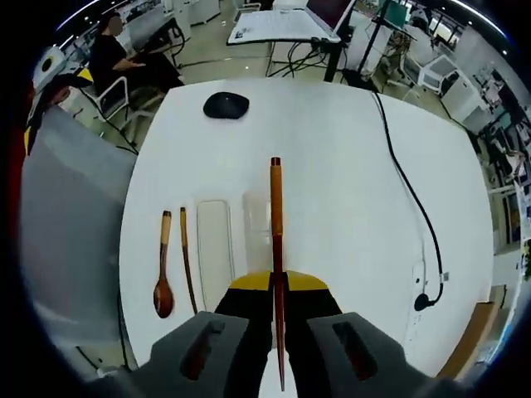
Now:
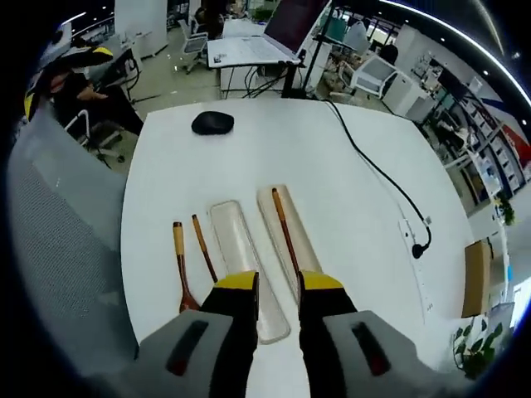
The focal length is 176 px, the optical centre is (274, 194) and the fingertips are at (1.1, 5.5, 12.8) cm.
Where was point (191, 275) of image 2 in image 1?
[169, 266]
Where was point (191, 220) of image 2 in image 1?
[179, 212]
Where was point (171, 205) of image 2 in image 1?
[169, 190]
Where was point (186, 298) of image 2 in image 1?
[161, 284]
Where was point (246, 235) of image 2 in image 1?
[226, 240]
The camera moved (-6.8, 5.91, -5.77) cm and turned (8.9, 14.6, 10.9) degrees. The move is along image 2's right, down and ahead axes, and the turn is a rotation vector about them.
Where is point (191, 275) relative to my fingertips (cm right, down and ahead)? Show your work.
Same point in image 1: (169, 266)
Lens distortion: too large to triangulate
Depth ≈ 22.0 cm
Right of the camera ≈ -12.3 cm
Down from the camera ≈ 12.1 cm
Offset = (right, down, depth) - fingertips = (-12.3, 12.1, 22.0) - (1.1, 5.5, 12.8) = (-13.4, 6.6, 9.2) cm
Is that point where the fingertips would close? no
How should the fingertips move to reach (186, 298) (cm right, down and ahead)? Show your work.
Same point in image 1: (161, 284)
Lens distortion: too large to triangulate
Depth ≈ 19.6 cm
Right of the camera ≈ -12.7 cm
Down from the camera ≈ 15.0 cm
Offset = (right, down, depth) - fingertips = (-12.7, 15.0, 19.6) - (1.1, 5.5, 12.8) = (-13.8, 9.5, 6.8) cm
Is that point where the fingertips would close? no
